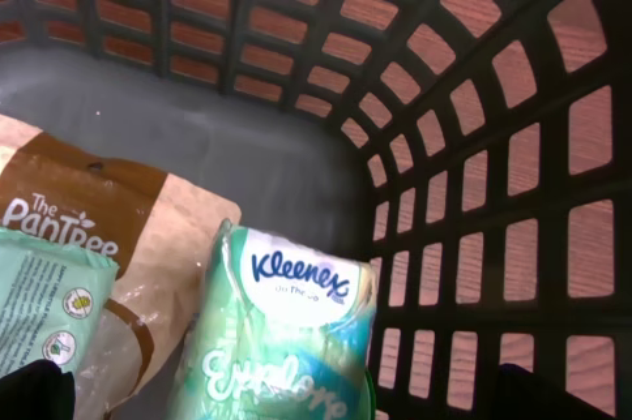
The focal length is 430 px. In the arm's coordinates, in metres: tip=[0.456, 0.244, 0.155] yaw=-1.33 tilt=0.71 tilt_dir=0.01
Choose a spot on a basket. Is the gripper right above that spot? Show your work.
Basket: pixel (400, 124)
Spot straight below the gripper: (251, 376)
Gap right in the image ≈ 0.080 m
Gap up in the image ≈ 0.111 m
Image right, in the arm's axes = (cos(yaw), sin(yaw)) = (cos(-1.33), sin(-1.33)) = (0.238, -0.971)
Image up, in the arm's axes = (-sin(yaw), cos(yaw)) = (0.971, 0.238)
Move = gap right · image right + gap up · image up = 0.080 · (0.238, -0.971) + 0.111 · (0.971, 0.238) = (0.127, -0.051) m
New position = tip + move = (0.456, 0.244) + (0.127, -0.051) = (0.583, 0.193) m
Distance to move = √(0.127² + (-0.051)²) = 0.137 m
Lined up (within 0.02 m)? 0.137 ≥ 0.02, so no
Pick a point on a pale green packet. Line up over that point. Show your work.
Pale green packet: pixel (1, 298)
Spot straight below the gripper: (251, 376)
Gap right in the image ≈ -0.091 m
Gap up in the image ≈ 0.024 m
Image right, in the arm's axes = (cos(yaw), sin(yaw)) = (cos(-1.33), sin(-1.33)) = (0.238, -0.971)
Image up, in the arm's axes = (-sin(yaw), cos(yaw)) = (0.971, 0.238)
Move = gap right · image right + gap up · image up = -0.091 · (0.238, -0.971) + 0.024 · (0.971, 0.238) = (0.002, 0.094) m
New position = tip + move = (0.456, 0.244) + (0.002, 0.094) = (0.458, 0.338) m
Distance to move = √(0.002² + 0.094²) = 0.094 m
Already lined up (within 0.02 m)? 0.094 ≥ 0.02, so no
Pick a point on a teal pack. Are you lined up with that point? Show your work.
Teal pack: pixel (263, 411)
Spot straight below the gripper: (251, 376)
Gap right in the image ≈ 0.004 m
Gap up in the image ≈ -0.009 m
Image right, in the arm's axes = (cos(yaw), sin(yaw)) = (cos(-1.33), sin(-1.33)) = (0.238, -0.971)
Image up, in the arm's axes = (-sin(yaw), cos(yaw)) = (0.971, 0.238)
Move = gap right · image right + gap up · image up = 0.004 · (0.238, -0.971) + (-0.009) · (0.971, 0.238) = (-0.008, -0.006) m
New position = tip + move = (0.456, 0.244) + (-0.008, -0.006) = (0.448, 0.238) m
Distance to move = √((-0.008)² + (-0.006)²) = 0.010 m
Lined up (within 0.02 m)? 0.010 < 0.02, so yes
